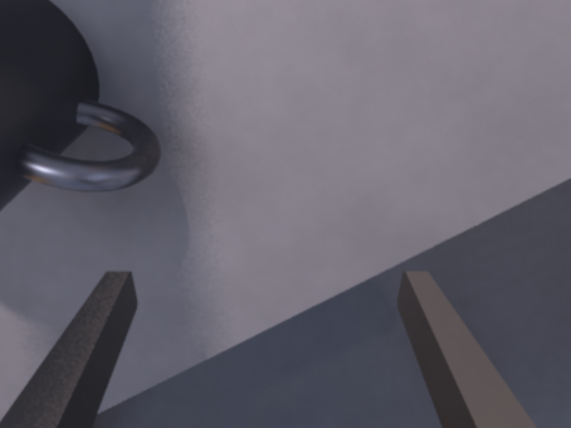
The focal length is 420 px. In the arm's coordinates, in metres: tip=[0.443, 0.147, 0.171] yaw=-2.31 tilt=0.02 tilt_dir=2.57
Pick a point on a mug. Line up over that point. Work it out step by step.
Mug: pixel (0, 98)
Going straight down, the gripper lands at: (267, 144)
Error right in the picture ≈ -0.075 m
Error up in the picture ≈ 0.040 m
Picture right, in the arm's axes = (cos(yaw), sin(yaw)) = (cos(-2.31), sin(-2.31)) = (-0.674, -0.739)
Picture up, in the arm's axes = (-sin(yaw), cos(yaw)) = (0.739, -0.674)
Move = error right × picture right + error up × picture up = -0.075 × (-0.674, -0.739) + 0.040 × (0.739, -0.674) = (0.080, 0.028) m
Goal = tip + move = (0.443, 0.147) + (0.080, 0.028) = (0.523, 0.175) m
Length of the move = √(0.080² + 0.028²) = 0.085 m
Already lined up (within 0.02 m)? 0.085 ≥ 0.02, so no
